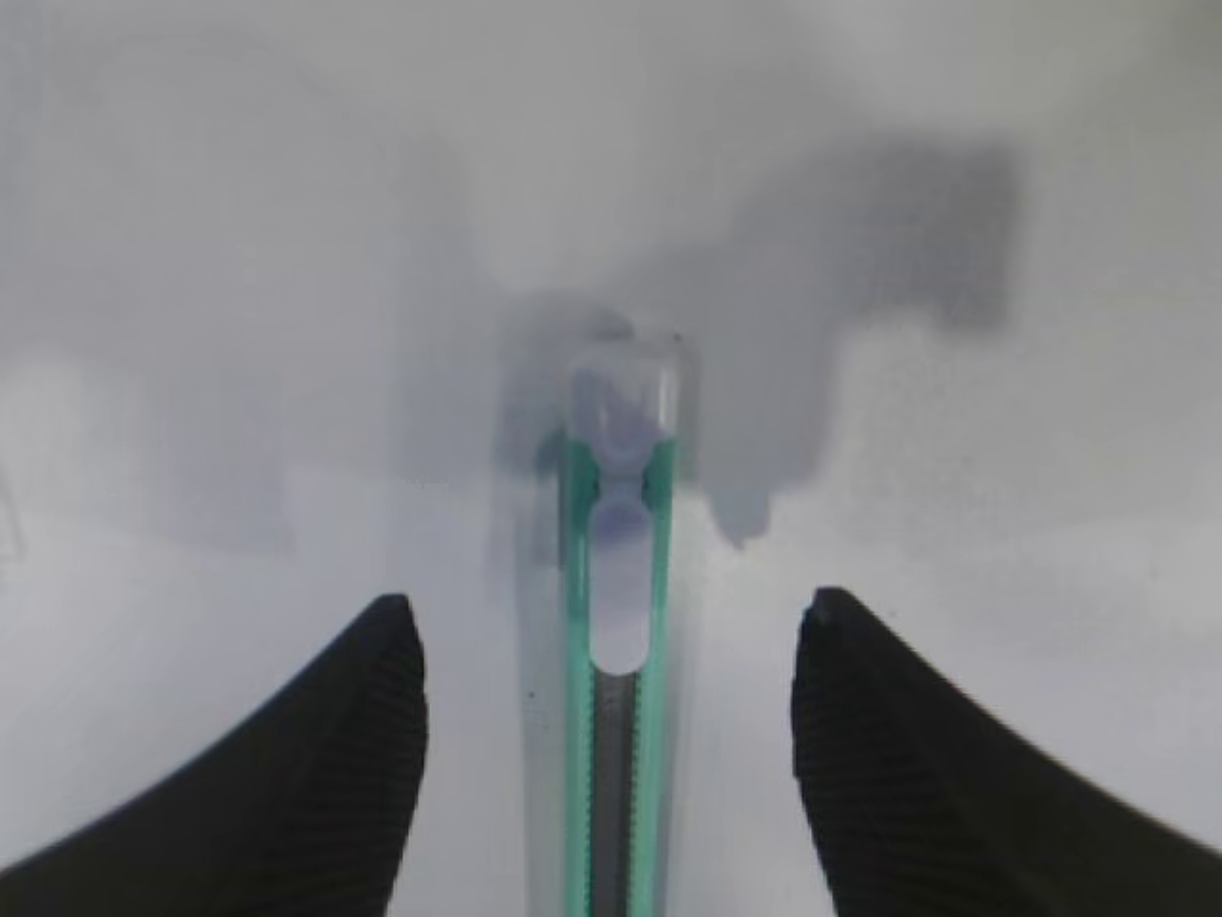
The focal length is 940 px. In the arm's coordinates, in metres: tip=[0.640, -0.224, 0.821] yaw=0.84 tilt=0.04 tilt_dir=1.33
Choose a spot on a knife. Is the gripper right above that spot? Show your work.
Knife: at (615, 631)
Going straight down, the gripper lands at: (600, 566)
Error right in the picture ≈ 0.002 m
Error up in the picture ≈ -0.010 m
Picture right, in the arm's axes = (cos(yaw), sin(yaw)) = (cos(0.84), sin(0.84)) = (0.667, 0.745)
Picture up, in the arm's axes = (-sin(yaw), cos(yaw)) = (-0.745, 0.667)
Move = error right · picture right + error up · picture up = 0.002 · (0.667, 0.745) + (-0.010) · (-0.745, 0.667) = (0.009, -0.005) m
Goal = tip + move = (0.640, -0.224) + (0.009, -0.005) = (0.649, -0.229) m
Length of the move = √(0.009² + (-0.005)²) = 0.010 m
Lined up (within 0.02 m)? 0.010 < 0.02, so yes
